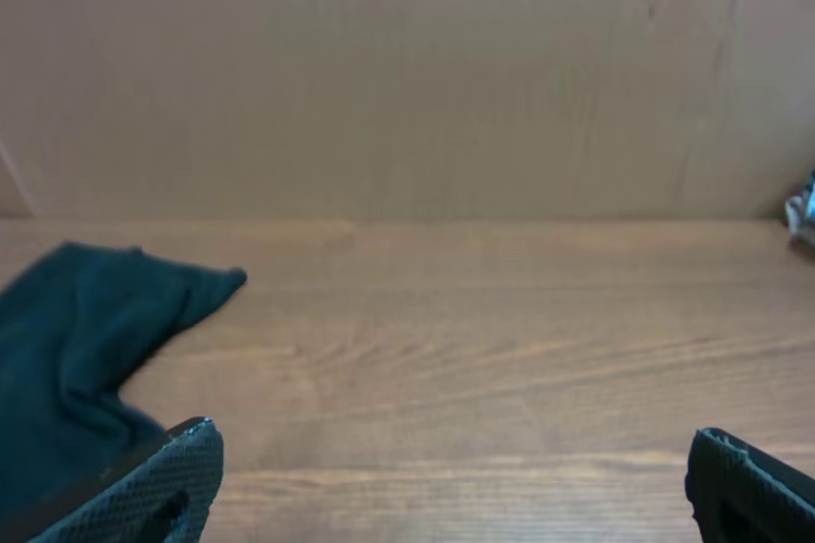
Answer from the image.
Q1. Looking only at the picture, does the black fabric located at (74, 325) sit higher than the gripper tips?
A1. yes

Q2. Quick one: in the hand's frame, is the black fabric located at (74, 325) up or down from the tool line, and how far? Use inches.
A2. 5.2 inches down

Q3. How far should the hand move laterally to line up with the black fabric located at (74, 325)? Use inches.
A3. 11.8 inches left

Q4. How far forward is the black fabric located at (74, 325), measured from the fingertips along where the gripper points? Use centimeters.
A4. 25.1 centimeters

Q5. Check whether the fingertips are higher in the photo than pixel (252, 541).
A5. yes

